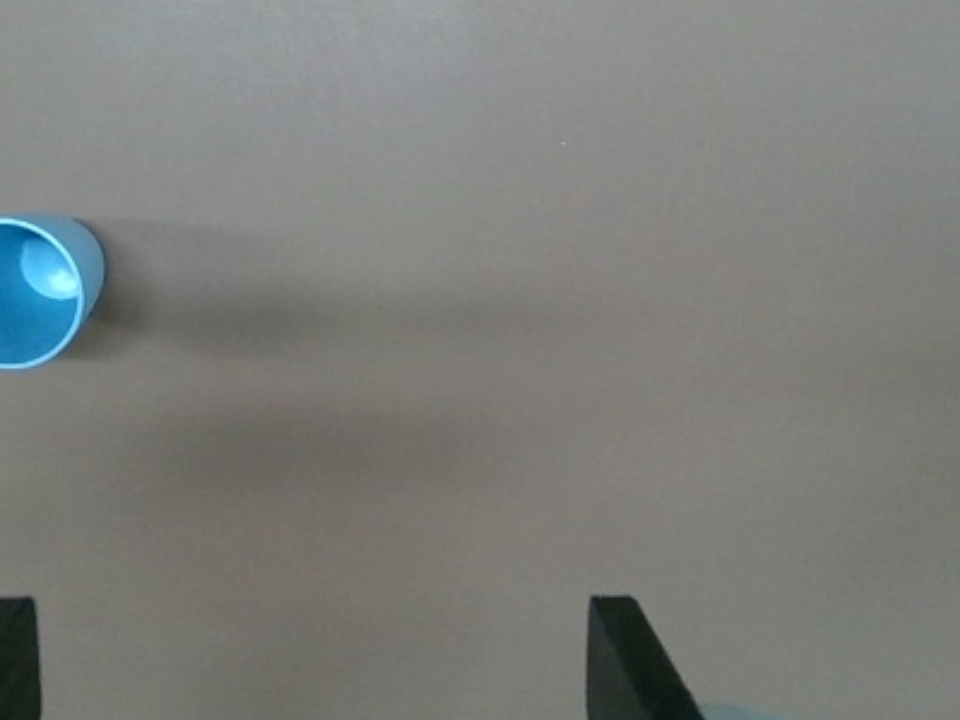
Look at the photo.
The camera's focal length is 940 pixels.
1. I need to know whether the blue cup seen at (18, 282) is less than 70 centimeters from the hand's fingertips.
Yes
